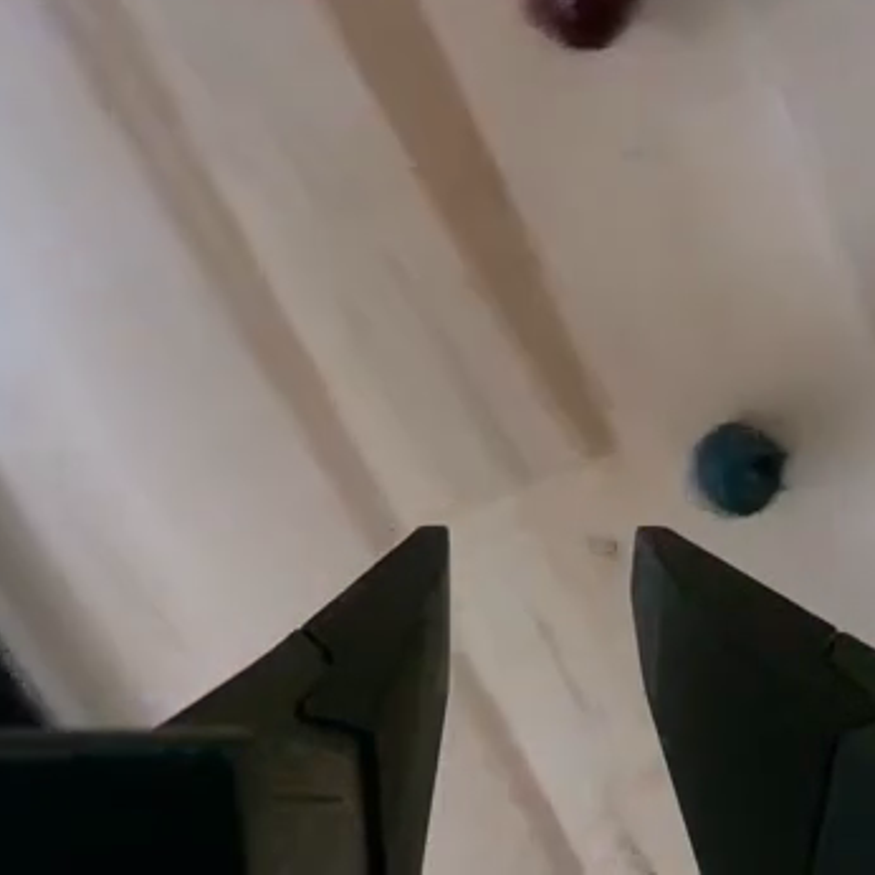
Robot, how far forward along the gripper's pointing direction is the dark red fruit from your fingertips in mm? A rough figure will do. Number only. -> 24
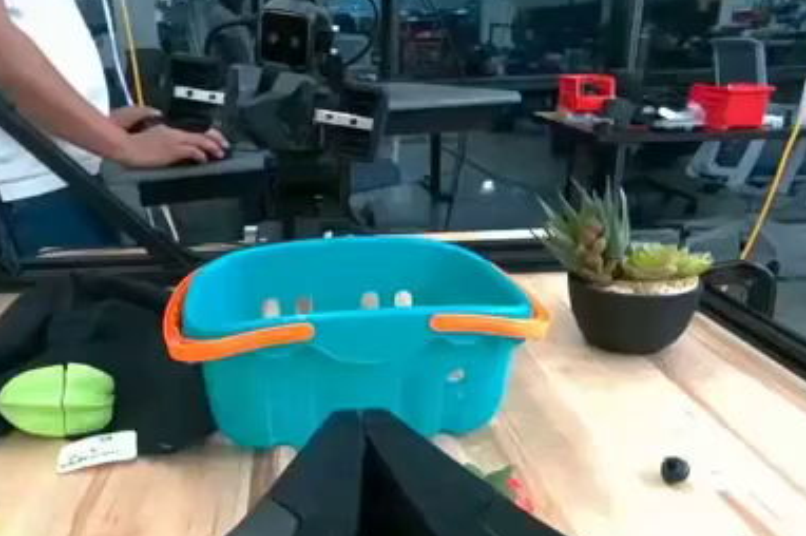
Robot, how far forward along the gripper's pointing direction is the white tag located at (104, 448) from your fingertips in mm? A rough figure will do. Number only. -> 292
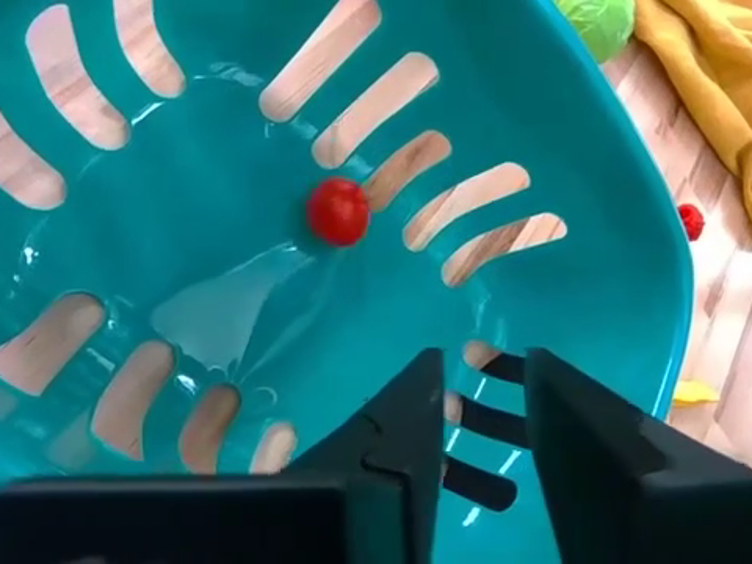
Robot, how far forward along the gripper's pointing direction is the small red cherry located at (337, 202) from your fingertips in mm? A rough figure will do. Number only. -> 104
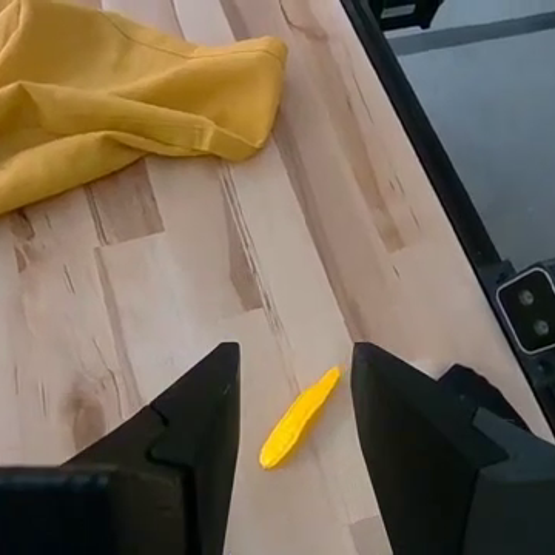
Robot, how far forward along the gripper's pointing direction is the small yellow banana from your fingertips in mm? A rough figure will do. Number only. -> 122
